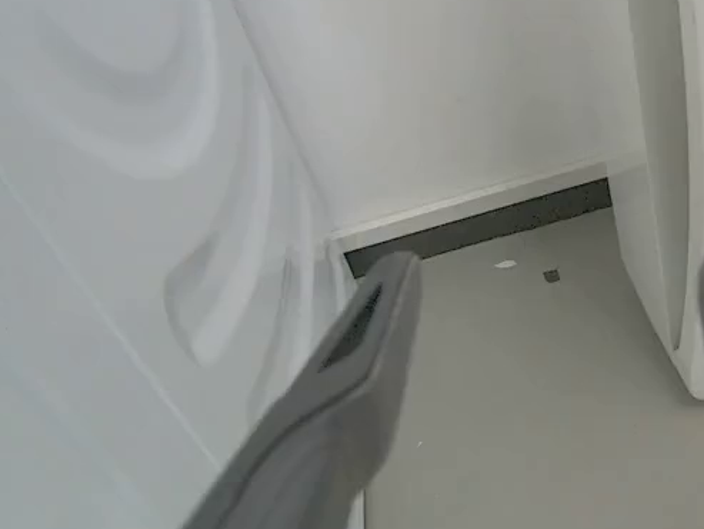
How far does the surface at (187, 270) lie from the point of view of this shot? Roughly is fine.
43 cm
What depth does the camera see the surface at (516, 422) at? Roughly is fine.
64 cm
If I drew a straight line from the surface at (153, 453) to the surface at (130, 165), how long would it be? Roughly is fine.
15 cm
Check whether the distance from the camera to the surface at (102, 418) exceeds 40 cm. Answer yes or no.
No
